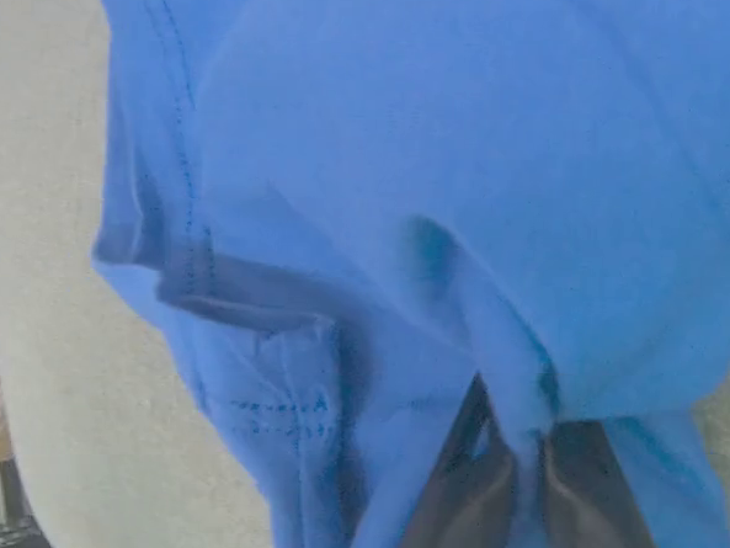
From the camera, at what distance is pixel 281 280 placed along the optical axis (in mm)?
160

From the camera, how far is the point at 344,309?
0.15 metres

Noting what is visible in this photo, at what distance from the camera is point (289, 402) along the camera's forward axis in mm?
148

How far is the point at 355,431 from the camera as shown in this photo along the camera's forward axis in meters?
0.15

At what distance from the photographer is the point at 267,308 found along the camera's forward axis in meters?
0.16

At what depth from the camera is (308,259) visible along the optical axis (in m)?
0.16

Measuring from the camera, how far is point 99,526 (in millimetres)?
385
